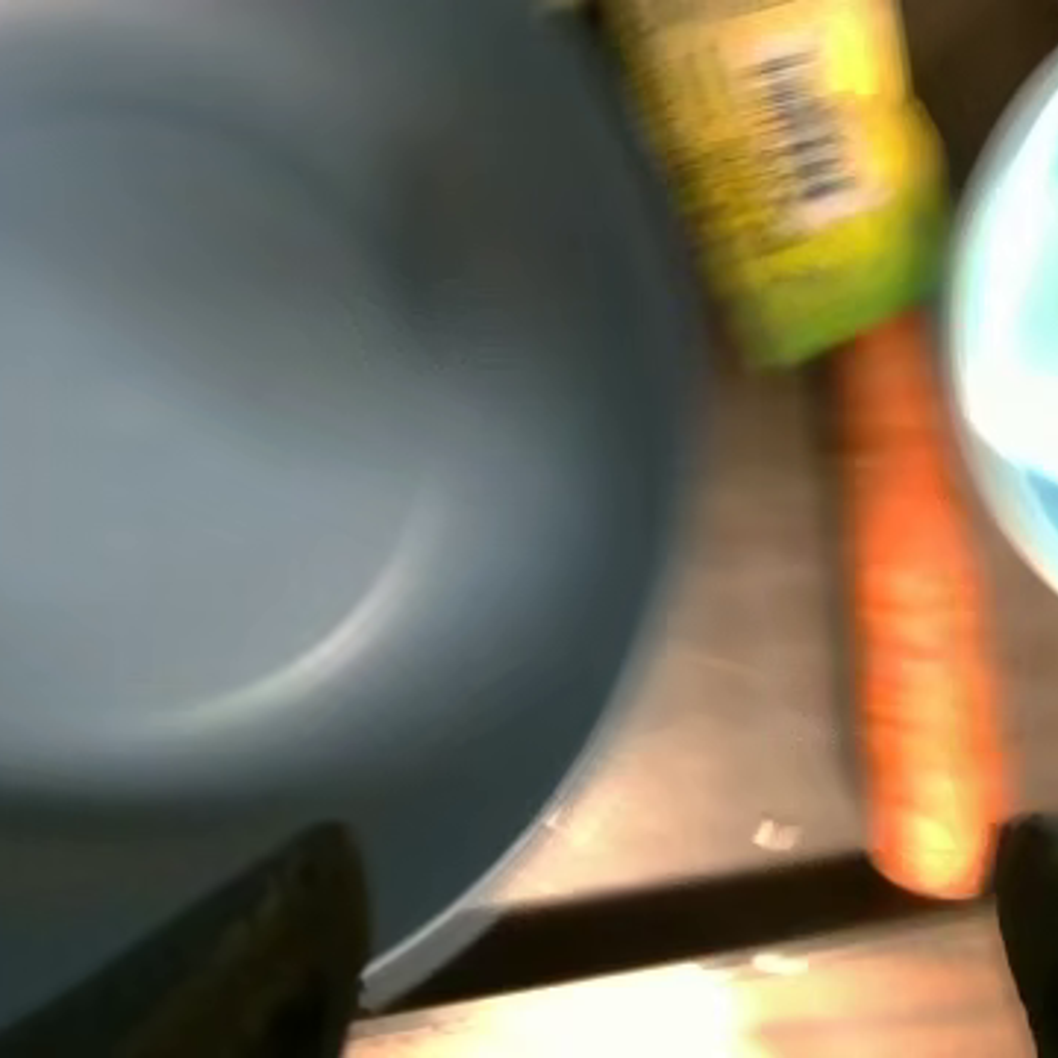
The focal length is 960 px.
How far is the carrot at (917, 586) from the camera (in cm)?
18.7
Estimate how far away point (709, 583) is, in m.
0.201
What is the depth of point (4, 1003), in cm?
15.6
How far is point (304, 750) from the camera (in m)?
0.187
